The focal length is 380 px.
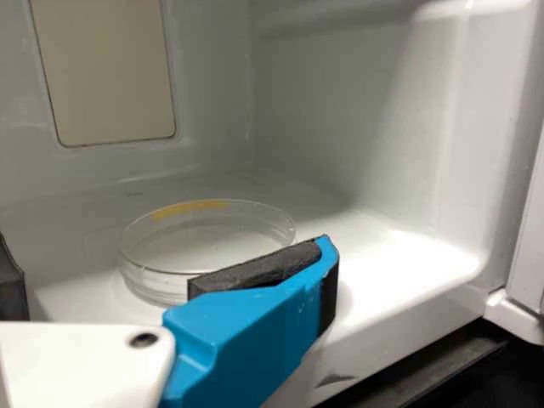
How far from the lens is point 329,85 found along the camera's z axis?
0.29m

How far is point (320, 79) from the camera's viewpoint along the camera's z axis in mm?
299

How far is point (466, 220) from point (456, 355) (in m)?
0.07

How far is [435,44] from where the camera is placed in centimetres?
20.2

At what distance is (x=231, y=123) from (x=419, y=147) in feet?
0.72

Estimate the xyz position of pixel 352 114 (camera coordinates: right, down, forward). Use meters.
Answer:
(0.060, -0.064, 0.273)

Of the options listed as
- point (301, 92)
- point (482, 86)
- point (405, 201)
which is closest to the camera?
point (482, 86)

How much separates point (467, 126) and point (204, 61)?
256mm

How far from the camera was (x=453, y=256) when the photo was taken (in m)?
0.22

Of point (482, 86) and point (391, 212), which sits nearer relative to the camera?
point (482, 86)

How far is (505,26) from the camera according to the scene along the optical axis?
16.9cm

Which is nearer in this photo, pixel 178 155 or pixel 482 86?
pixel 482 86

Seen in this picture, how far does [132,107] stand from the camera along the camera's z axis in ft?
1.15

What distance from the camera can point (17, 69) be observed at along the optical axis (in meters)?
0.29

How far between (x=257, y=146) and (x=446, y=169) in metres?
0.23

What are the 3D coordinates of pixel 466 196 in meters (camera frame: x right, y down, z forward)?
(0.105, -0.004, 0.205)

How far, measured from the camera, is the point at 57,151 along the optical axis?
323 mm

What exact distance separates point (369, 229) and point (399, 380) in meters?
0.09

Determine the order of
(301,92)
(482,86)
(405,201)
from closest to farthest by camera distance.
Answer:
(482,86) < (405,201) < (301,92)

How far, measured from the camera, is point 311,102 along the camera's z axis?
314mm

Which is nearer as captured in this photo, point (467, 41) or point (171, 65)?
point (467, 41)

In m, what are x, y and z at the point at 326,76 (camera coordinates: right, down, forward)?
(0.044, -0.097, 0.291)

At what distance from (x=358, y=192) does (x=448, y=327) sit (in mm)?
112
